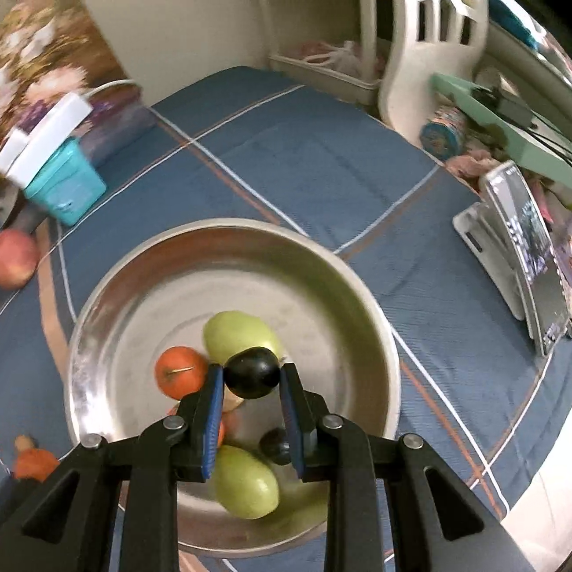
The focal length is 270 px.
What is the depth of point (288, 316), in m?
0.179
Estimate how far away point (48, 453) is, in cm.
17.6
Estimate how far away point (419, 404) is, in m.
0.143
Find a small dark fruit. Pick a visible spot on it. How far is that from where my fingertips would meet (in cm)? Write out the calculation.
Where the fingertips would meet: at (251, 375), depth: about 12.9 cm
Small dark fruit: at (252, 372), depth: about 11.1 cm
Ahead = object depth - fingertip depth = 11.1 - 12.9 = -1.8 cm
Right of the fingertips: about 0.1 cm
Down from the fingertips: about -0.7 cm
Straight-line distance = sqrt(ahead^2 + right^2 + down^2) = sqrt((-1.8)^2 + 0.1^2 + (-0.7)^2) = 1.9 cm
